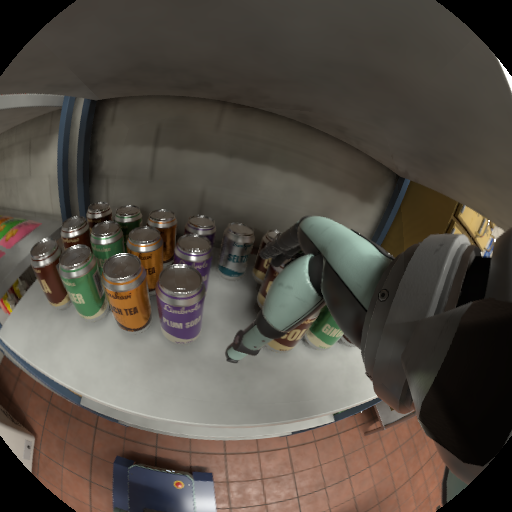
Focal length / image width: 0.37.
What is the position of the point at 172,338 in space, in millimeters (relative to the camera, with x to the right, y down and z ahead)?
(-120, 118, 234)

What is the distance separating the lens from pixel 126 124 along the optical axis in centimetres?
32.1

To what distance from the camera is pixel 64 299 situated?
0.651 feet

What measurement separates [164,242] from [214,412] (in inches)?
12.52

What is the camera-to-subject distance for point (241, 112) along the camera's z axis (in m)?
0.358

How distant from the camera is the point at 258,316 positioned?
4.53 inches

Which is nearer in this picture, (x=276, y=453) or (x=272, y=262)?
(x=272, y=262)

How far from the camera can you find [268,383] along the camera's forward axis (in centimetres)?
24.1

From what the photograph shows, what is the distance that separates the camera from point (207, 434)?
1.272 ft

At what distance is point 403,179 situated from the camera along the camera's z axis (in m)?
0.437

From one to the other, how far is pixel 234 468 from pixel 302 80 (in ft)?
4.877

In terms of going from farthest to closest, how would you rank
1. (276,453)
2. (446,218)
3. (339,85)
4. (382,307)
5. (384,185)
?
(276,453), (384,185), (446,218), (339,85), (382,307)

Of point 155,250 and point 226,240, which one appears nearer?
point 155,250

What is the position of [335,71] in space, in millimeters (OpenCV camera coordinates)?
(74, -172, 103)

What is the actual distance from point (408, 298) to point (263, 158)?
46.9 centimetres

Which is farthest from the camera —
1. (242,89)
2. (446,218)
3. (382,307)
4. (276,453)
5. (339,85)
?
(276,453)

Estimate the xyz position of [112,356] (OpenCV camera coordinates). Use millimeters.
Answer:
(-213, 149, 194)

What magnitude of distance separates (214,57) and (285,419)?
0.465 meters

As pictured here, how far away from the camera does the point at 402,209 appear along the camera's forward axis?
48.9cm

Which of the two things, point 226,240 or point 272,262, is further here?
point 226,240

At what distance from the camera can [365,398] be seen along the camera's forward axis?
229 mm

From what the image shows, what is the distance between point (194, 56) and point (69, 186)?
587 mm

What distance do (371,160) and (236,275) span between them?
511 mm
